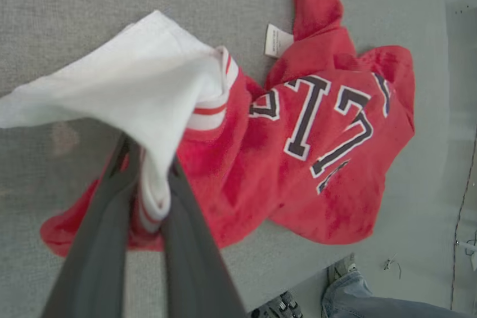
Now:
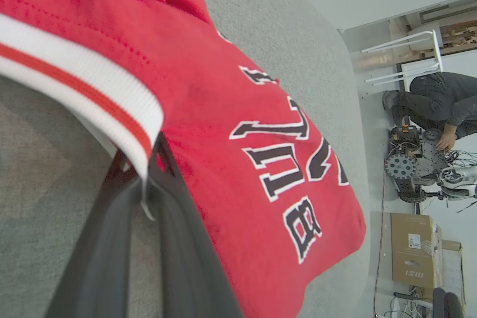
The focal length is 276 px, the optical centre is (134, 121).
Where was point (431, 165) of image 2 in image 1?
out of view
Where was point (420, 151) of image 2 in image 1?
out of view
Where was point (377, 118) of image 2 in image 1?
out of view
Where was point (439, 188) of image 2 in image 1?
out of view
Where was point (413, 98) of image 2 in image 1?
out of view
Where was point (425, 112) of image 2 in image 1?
out of view
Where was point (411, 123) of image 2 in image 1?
out of view
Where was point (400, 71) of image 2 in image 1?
out of view
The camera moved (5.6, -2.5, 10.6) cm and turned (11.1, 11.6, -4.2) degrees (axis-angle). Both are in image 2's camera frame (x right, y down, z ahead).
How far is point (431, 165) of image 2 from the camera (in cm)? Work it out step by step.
Same point in image 1: out of view, so can't triangulate
Estimated depth ≈ 219.4 cm
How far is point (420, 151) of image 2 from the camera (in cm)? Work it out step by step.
Same point in image 1: out of view, so can't triangulate
Estimated depth ≈ 228.2 cm
